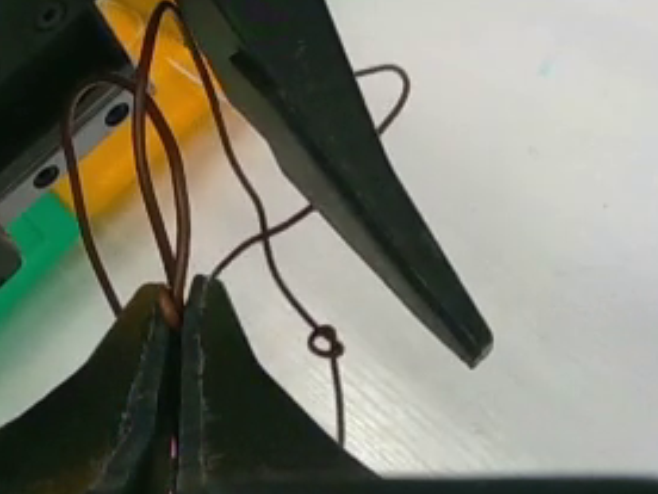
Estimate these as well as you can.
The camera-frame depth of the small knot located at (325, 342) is 38.5cm.
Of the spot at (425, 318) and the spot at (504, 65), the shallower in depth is the spot at (425, 318).
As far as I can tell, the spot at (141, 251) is 42.8cm from the camera.
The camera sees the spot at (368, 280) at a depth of 39.7cm.
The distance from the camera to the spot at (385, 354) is 37.9cm.
